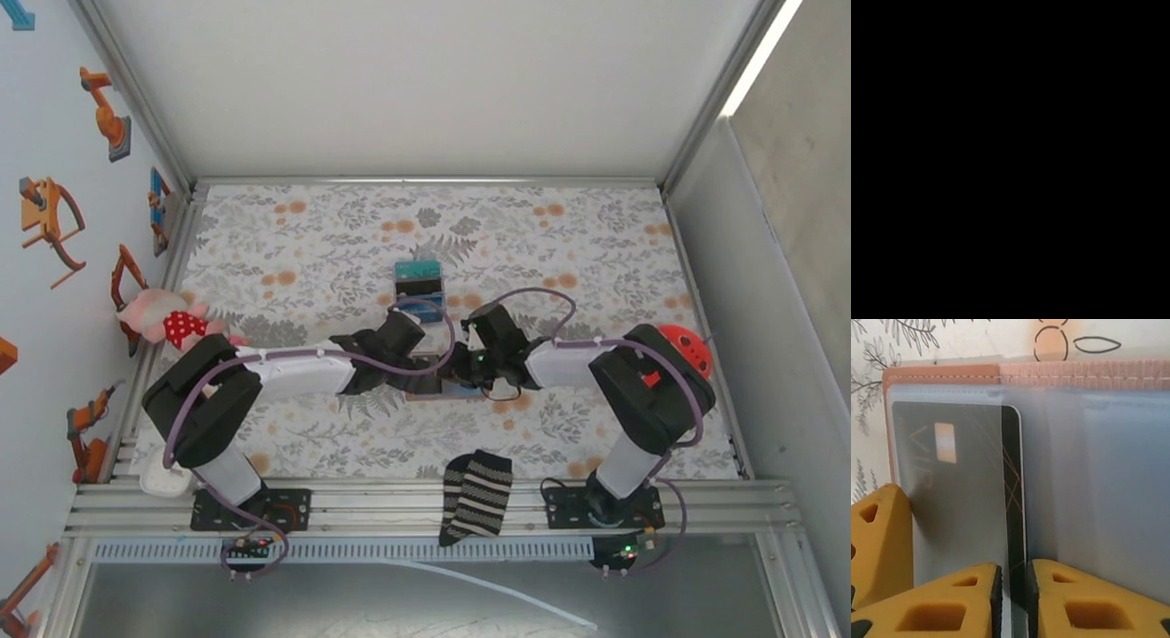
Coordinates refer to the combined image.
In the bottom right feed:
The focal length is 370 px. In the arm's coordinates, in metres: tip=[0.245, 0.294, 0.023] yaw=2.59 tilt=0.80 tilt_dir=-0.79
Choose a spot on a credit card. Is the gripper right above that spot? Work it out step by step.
Credit card: at (956, 493)
Where the gripper would land: (1020, 575)
Offset right in the picture ~ -0.024 m
Offset up in the picture ~ 0.017 m
Picture right, in the arm's axes = (cos(yaw), sin(yaw)) = (cos(2.59), sin(2.59)) = (-0.852, 0.524)
Picture up, in the arm's axes = (-sin(yaw), cos(yaw)) = (-0.524, -0.852)
Move = offset right * picture right + offset up * picture up = -0.024 * (-0.852, 0.524) + 0.017 * (-0.524, -0.852) = (0.012, -0.027) m
Target = tip + move = (0.245, 0.294) + (0.012, -0.027) = (0.257, 0.267) m
Length of the move = sqrt(0.012**2 + (-0.027)**2) = 0.030 m
Lined up (within 0.02 m)? 0.030 >= 0.02, so no
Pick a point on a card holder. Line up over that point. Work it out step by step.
Card holder: at (1086, 372)
Where the gripper would land: (1020, 575)
Offset right in the picture ~ 0.013 m
Offset up in the picture ~ 0.053 m
Picture right, in the arm's axes = (cos(yaw), sin(yaw)) = (cos(2.59), sin(2.59)) = (-0.852, 0.524)
Picture up, in the arm's axes = (-sin(yaw), cos(yaw)) = (-0.524, -0.852)
Move = offset right * picture right + offset up * picture up = 0.013 * (-0.852, 0.524) + 0.053 * (-0.524, -0.852) = (-0.039, -0.038) m
Target = tip + move = (0.245, 0.294) + (-0.039, -0.038) = (0.206, 0.256) m
Length of the move = sqrt((-0.039)**2 + (-0.038)**2) = 0.054 m
Lined up before the move (within 0.02 m)? 0.054 >= 0.02, so no
